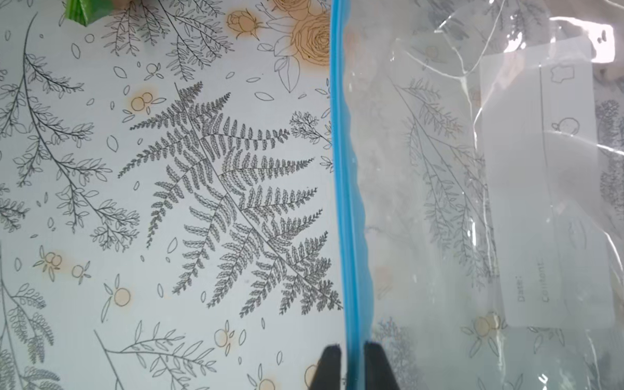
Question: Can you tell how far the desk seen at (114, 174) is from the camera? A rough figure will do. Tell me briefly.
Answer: Approximately 22 cm.

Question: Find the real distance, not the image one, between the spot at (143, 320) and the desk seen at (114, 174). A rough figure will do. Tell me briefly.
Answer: About 8 cm.

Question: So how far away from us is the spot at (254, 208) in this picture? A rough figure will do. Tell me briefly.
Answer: Depth: 21 cm.

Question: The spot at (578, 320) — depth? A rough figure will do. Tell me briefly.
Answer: About 19 cm.

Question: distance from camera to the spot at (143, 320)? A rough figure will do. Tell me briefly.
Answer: About 20 cm from the camera.

